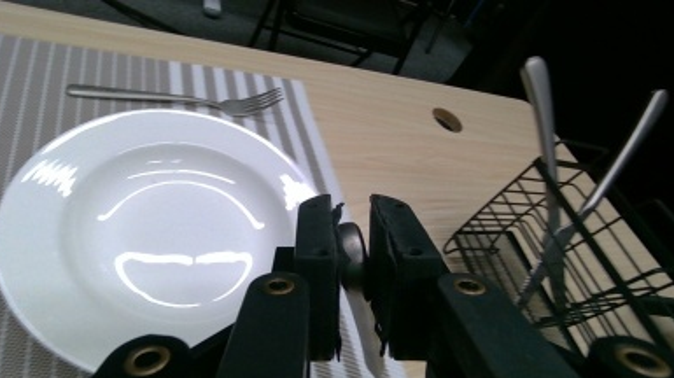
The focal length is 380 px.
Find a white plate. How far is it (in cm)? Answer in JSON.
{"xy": [146, 217], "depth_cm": 27.8}
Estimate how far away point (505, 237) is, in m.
0.425
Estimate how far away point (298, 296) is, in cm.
6.7
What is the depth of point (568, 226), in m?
0.297
